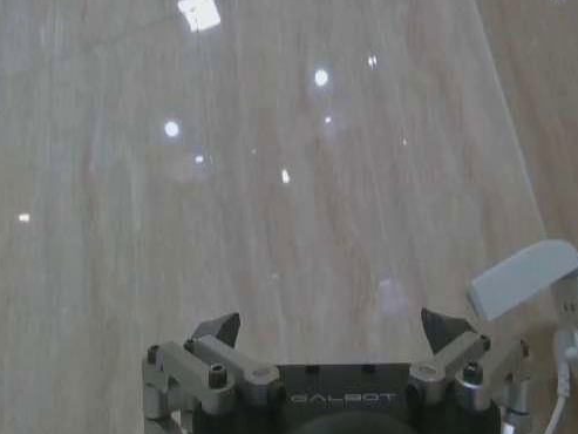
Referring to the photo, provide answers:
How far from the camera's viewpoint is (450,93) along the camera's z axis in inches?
22.43

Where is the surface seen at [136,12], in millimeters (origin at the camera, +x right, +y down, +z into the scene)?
(-293, -298, 750)

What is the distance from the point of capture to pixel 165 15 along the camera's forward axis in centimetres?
73.4

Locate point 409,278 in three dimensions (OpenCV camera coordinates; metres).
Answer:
(0.168, 0.064, 0.508)

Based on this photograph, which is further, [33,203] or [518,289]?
[33,203]

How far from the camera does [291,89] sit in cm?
63.5

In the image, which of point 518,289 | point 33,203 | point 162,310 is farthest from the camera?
point 33,203

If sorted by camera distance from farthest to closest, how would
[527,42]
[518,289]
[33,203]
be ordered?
[33,203] → [527,42] → [518,289]

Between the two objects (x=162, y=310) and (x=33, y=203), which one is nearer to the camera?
(x=162, y=310)

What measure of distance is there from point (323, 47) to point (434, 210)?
0.28m

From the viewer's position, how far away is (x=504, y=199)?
20.02 inches

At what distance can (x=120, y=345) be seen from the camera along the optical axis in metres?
0.58

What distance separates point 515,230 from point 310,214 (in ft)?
0.95

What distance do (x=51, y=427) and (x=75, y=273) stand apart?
0.17 metres

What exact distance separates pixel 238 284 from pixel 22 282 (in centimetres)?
36.8

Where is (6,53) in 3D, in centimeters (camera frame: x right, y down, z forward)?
(-56.4, -24.7, 79.4)

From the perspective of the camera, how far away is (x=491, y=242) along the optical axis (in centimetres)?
49.6

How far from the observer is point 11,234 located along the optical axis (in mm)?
677

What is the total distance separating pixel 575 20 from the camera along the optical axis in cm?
36.2

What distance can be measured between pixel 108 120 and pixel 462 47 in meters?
0.62

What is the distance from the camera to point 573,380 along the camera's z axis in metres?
0.42

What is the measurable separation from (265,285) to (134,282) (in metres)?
0.21
